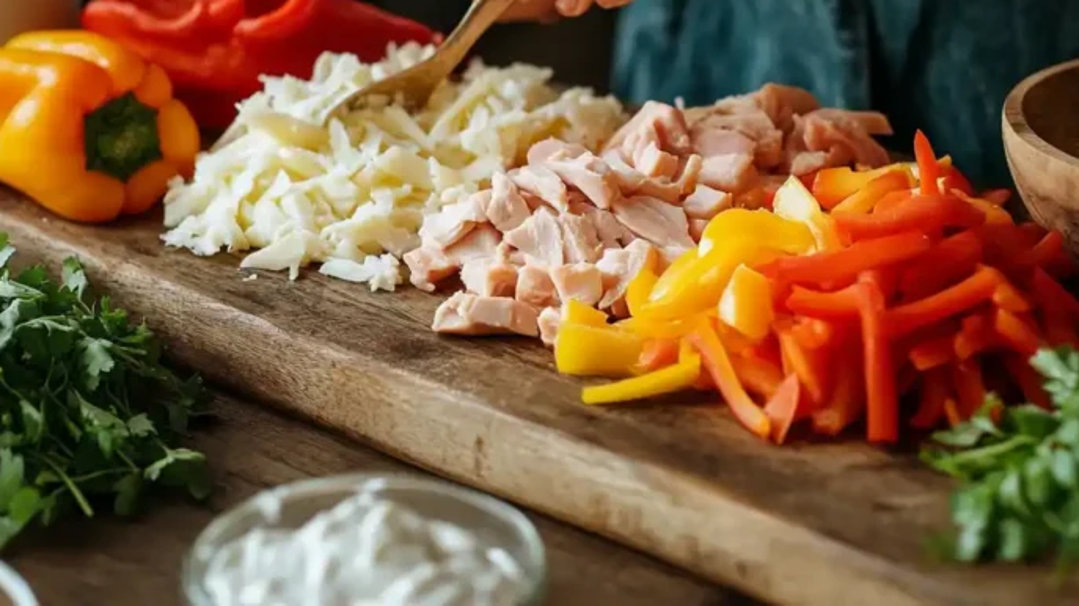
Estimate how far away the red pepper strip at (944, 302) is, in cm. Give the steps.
Edge pixels: (888, 330), (1000, 276)
Physical span ≈ 4.2 cm
Span in pixels = √((1000 − 888)² + (330 − 276)²) = 124 px
Focal length ≈ 3670 px
Distance from the camera = focal length × physical span ÷ span in pixels = 3670 × 4.2 ÷ 124 = 124.3 cm
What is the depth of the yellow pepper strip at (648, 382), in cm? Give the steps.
Edge pixels: (585, 404), (701, 367)
Physical span ≈ 4.2 cm
Span in pixels = √((701 − 585)² + (404 − 367)²) = 122 px
Distance from the camera = focal length × physical span ÷ span in pixels = 3670 × 4.2 ÷ 122 = 126.3 cm
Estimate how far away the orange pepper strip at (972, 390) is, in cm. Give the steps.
Edge pixels: (962, 362), (975, 414)
Physical span ≈ 1.8 cm
Span in pixels = √((975 − 962)² + (414 − 362)²) = 54 px
Distance from the camera = focal length × physical span ÷ span in pixels = 3670 × 1.8 ÷ 54 = 122.3 cm
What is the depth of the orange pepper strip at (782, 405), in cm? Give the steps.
Edge pixels: (797, 378), (769, 436)
Physical span ≈ 2.2 cm
Span in pixels = √((797 − 769)² + (436 − 378)²) = 64 px
Distance from the camera = focal length × physical span ÷ span in pixels = 3670 × 2.2 ÷ 64 = 126.2 cm
